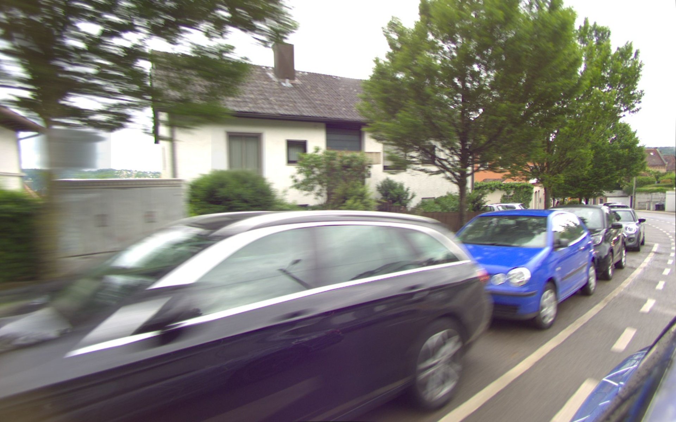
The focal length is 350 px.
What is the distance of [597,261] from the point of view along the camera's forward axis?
246 inches

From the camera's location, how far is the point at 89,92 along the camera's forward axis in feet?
13.3

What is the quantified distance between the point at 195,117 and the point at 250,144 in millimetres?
9813

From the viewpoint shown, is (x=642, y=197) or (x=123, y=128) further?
(x=642, y=197)

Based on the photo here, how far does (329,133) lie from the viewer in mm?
15762

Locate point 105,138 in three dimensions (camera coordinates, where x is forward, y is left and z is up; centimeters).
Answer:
(453, 296, 85)

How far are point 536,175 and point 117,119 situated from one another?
13661 millimetres

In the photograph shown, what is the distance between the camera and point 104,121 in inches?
161

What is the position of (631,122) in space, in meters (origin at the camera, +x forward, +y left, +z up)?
(31.18, -26.53, 7.27)

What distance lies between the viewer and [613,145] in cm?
2963

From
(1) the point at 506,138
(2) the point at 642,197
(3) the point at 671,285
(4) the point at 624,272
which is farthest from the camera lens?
(2) the point at 642,197

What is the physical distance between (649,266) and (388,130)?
7.23 m

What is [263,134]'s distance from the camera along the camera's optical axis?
46.3ft

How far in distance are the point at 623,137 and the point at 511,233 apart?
33866 mm

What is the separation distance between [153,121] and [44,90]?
988mm

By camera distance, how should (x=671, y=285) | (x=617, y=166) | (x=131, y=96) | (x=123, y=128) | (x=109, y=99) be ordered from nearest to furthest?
(x=131, y=96) < (x=109, y=99) < (x=123, y=128) < (x=671, y=285) < (x=617, y=166)

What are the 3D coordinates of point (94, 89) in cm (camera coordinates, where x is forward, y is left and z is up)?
(356, 243, 116)

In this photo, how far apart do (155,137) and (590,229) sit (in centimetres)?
722

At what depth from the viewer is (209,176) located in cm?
874

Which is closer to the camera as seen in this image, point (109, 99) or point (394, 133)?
point (109, 99)

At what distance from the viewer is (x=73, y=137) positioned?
4.29 metres

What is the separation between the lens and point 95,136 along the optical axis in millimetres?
4356

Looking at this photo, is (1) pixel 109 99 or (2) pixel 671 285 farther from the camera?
(2) pixel 671 285
